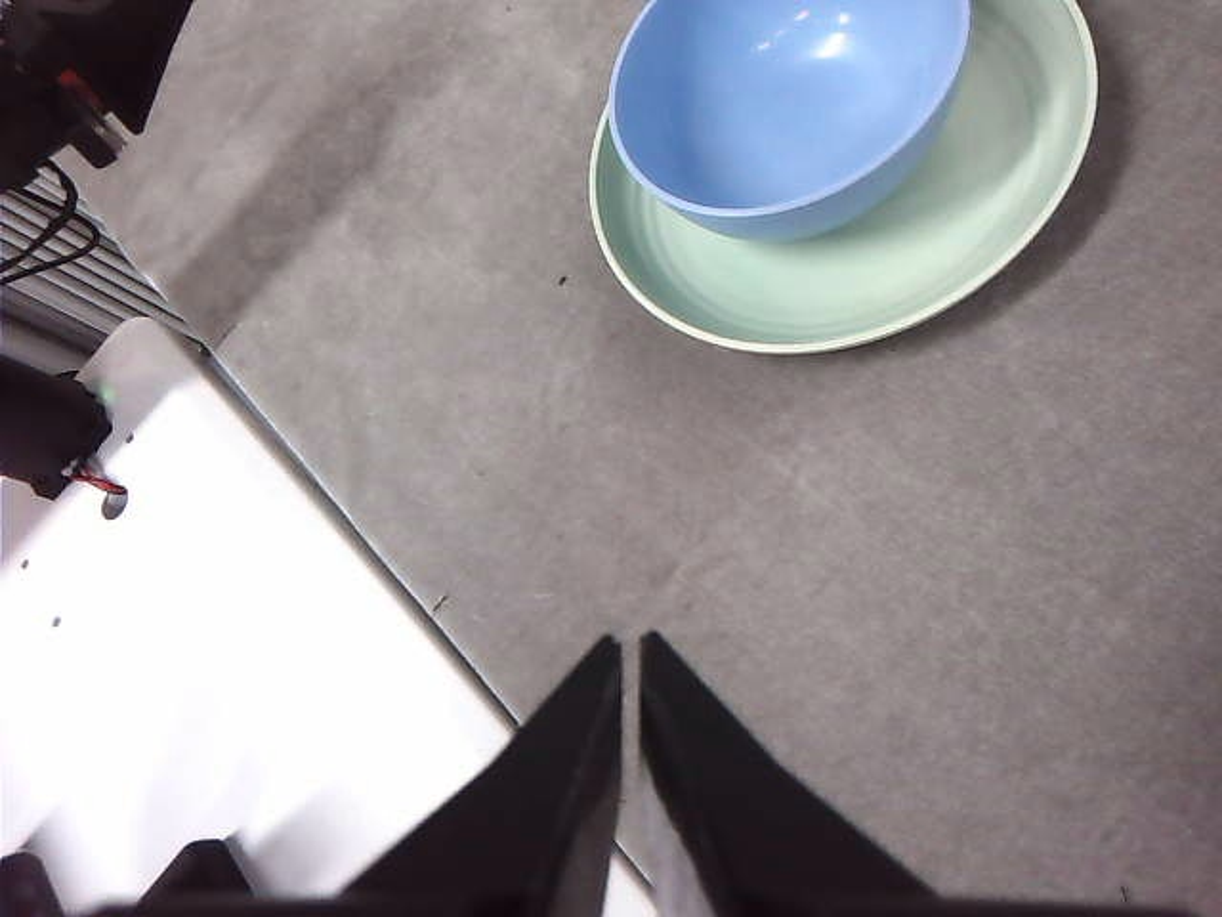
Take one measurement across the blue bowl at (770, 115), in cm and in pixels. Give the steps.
Actual size ~ 12.8 cm
Edges: (610, 120), (944, 120)
Size in the image = 944 - 610 = 334 px
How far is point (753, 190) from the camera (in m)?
0.37
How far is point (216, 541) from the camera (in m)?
0.44
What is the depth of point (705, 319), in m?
0.35
